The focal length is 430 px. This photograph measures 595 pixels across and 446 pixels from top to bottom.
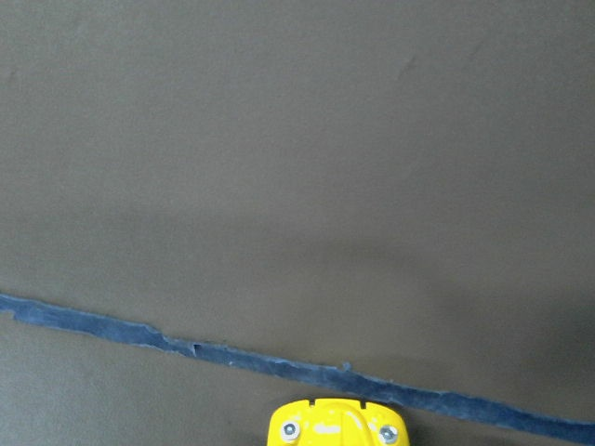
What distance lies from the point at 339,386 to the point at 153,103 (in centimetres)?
11.6

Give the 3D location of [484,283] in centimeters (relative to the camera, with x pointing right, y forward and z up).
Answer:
(6.2, 14.4, -1.9)

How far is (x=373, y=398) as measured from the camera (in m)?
0.155

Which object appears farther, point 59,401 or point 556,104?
point 59,401

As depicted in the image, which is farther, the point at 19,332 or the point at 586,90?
the point at 19,332

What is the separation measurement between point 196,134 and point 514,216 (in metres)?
0.106

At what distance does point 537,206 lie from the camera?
0.138 metres

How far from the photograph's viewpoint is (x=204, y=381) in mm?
158

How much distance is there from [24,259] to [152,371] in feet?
0.198

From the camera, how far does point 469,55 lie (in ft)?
0.426

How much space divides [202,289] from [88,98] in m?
0.073

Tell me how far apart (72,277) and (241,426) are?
0.268 feet

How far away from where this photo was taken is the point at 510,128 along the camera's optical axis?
0.133 metres

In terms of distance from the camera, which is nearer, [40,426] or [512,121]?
[512,121]

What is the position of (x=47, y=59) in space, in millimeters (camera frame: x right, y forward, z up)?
(-80, 137, 53)

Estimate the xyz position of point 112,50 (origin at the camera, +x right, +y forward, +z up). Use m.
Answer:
(-0.058, 0.136, 0.055)

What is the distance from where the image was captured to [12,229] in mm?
150

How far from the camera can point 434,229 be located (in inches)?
5.56

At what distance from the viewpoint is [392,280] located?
0.146 meters

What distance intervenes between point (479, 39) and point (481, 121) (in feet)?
0.079

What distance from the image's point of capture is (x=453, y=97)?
13.3cm
